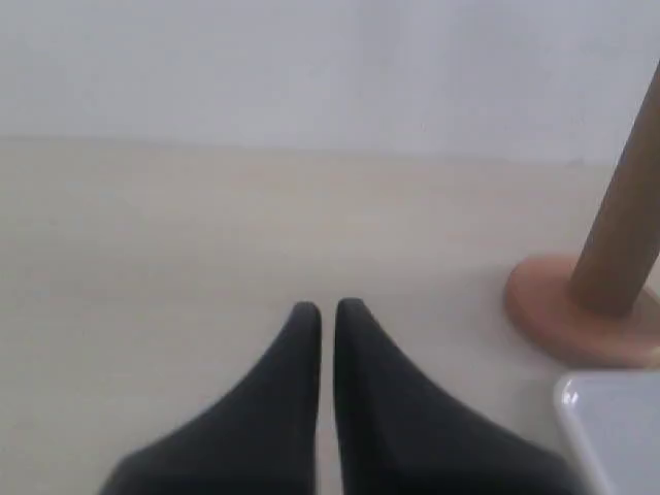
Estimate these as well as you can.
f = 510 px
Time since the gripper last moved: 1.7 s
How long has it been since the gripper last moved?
1.7 s
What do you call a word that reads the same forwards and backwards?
It is called a palindrome.
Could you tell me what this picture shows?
A blurry view of a pale tabletop against a whitish wall, with two dark gripper fingers at the bottom, a brown cylinder rising from a round reddish-brown base on the right, and part of a light grey object in the lower right corner.
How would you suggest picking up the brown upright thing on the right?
Grip its shaft gently and lift straight up.
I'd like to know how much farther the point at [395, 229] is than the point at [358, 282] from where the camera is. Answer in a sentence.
It's 7.3 cm deeper.
